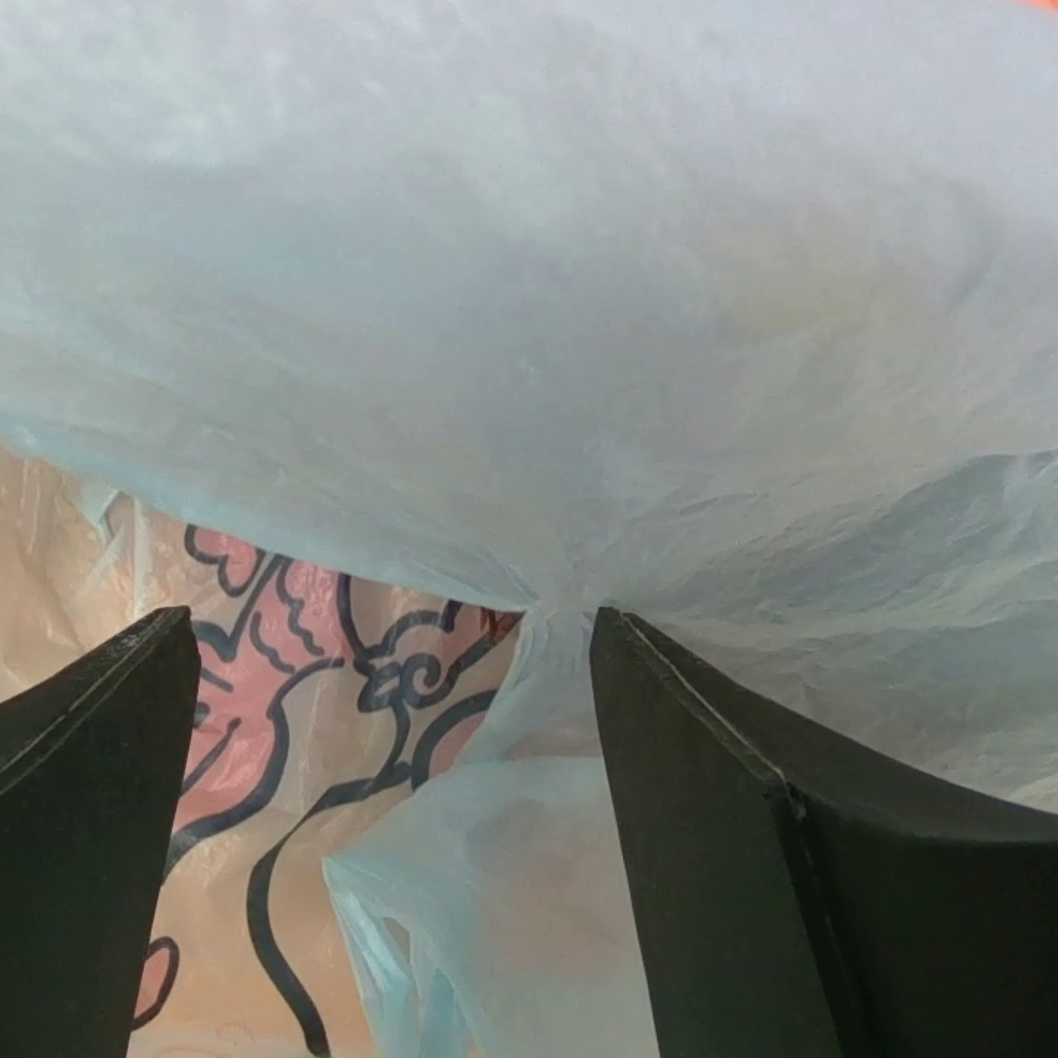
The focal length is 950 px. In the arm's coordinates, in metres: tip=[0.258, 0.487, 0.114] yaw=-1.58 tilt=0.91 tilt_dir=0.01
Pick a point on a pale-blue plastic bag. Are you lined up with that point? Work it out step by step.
Pale-blue plastic bag: at (769, 321)
Where the gripper would land, going straight down: (409, 604)
Offset right in the image ≈ 0.074 m
Offset up in the image ≈ 0.059 m
Image right, in the arm's axes = (cos(yaw), sin(yaw)) = (cos(-1.58), sin(-1.58)) = (-0.009, -1.000)
Image up, in the arm's axes = (-sin(yaw), cos(yaw)) = (1.000, -0.009)
Move = offset right · image right + offset up · image up = 0.074 · (-0.009, -1.000) + 0.059 · (1.000, -0.009) = (0.058, -0.075) m
Goal = tip + move = (0.258, 0.487) + (0.058, -0.075) = (0.316, 0.412) m
Distance to move = √(0.058² + (-0.075)²) = 0.095 m
Lined up (within 0.02 m)? 0.095 ≥ 0.02, so no
